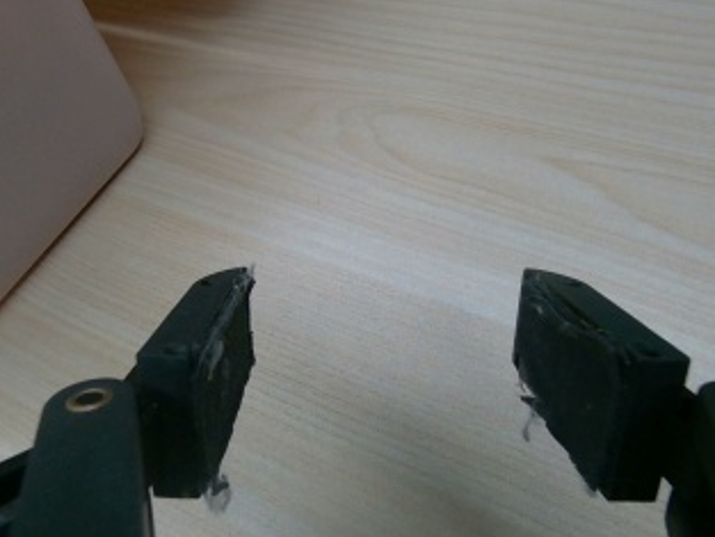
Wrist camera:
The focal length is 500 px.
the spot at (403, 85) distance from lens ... 21.1 cm
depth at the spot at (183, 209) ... 18.7 cm
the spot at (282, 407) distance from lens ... 14.4 cm
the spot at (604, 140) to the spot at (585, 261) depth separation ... 2.5 cm
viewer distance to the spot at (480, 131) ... 19.3 cm
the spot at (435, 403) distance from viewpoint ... 14.1 cm
